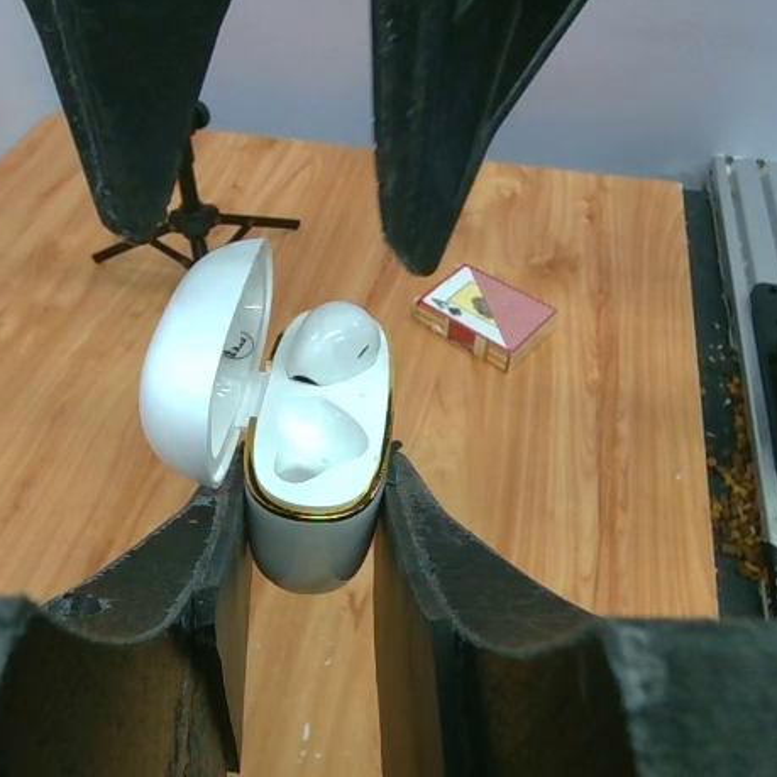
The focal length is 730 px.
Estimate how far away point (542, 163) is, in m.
0.801
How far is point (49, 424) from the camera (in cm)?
53.5
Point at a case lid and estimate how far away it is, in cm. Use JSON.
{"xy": [209, 337], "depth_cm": 10.8}
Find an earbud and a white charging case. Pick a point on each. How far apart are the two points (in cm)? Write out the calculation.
Earbud: pixel (334, 346), depth ≈ 12.9 cm
White charging case: pixel (214, 395), depth ≈ 10.6 cm
Offset in the image plane ≈ 1.9 cm
Depth offset = 12.9 − 10.6 = 2.3 cm
Distance = √(offset in the image plane² + depth offset²) = √(1.9² + 2.3²) = 3.0 cm
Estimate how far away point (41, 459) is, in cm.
51.3
